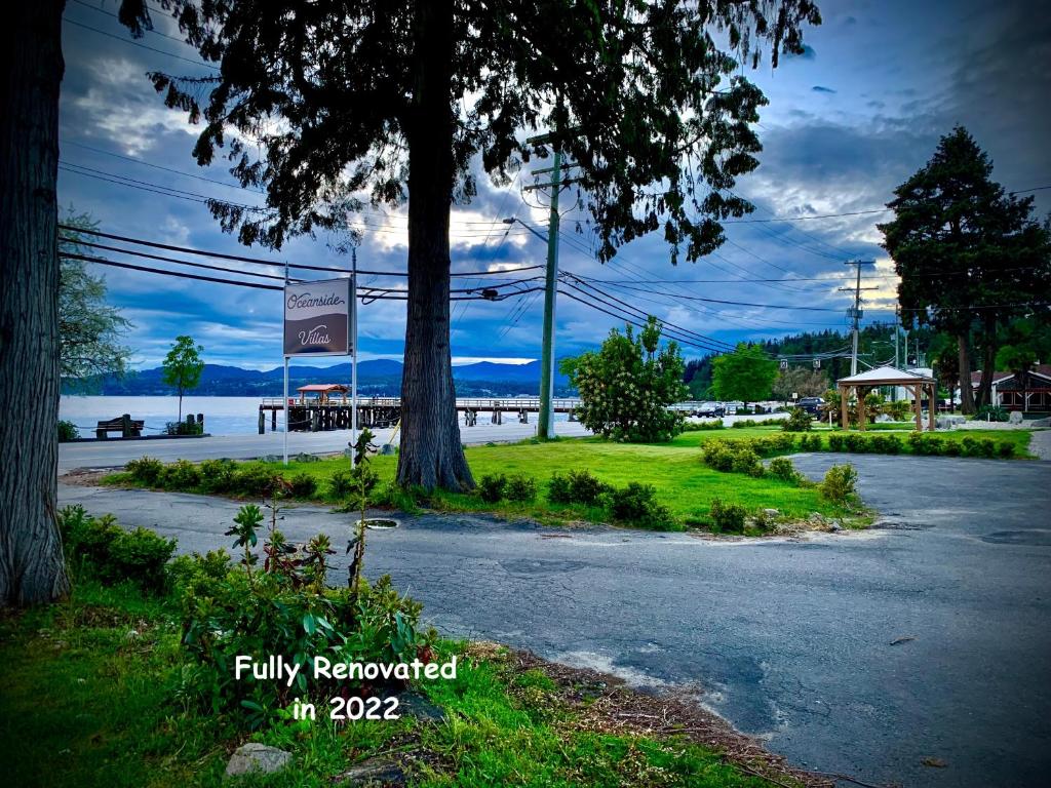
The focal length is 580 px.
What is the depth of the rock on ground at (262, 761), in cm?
267.4
